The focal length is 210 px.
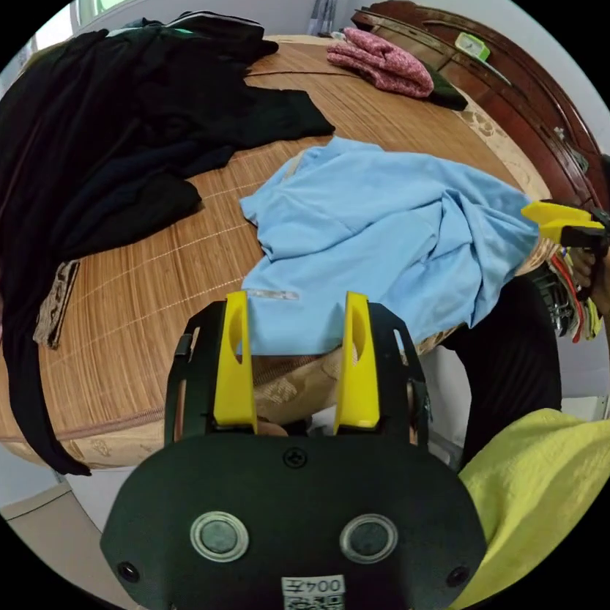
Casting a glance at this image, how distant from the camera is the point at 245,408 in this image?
0.07 metres

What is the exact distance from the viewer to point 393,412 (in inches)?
2.55

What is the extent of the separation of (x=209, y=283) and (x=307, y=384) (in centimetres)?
15.0

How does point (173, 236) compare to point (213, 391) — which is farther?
point (173, 236)

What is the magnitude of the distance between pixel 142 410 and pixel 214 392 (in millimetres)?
189

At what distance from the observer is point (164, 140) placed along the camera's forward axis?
7.65 inches

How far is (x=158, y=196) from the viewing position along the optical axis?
19.9cm

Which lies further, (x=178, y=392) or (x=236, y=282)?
(x=236, y=282)

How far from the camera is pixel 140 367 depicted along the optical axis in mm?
173

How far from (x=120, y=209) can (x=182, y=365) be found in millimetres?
262

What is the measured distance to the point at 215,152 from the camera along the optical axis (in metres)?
0.24

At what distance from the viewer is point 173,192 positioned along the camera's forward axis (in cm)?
20.4

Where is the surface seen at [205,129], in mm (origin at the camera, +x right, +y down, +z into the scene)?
(-146, -261, 215)

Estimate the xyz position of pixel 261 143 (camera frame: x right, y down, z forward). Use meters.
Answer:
(-0.068, -0.259, 0.266)

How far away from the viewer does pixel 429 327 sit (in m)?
0.24

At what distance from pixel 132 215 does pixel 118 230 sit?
2.6 centimetres

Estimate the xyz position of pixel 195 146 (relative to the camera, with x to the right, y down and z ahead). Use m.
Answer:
(-0.157, -0.230, 0.218)

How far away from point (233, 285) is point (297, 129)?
294mm

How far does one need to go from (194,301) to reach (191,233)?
8.7cm

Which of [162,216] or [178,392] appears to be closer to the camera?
[178,392]

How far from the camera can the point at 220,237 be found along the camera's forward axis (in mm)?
224
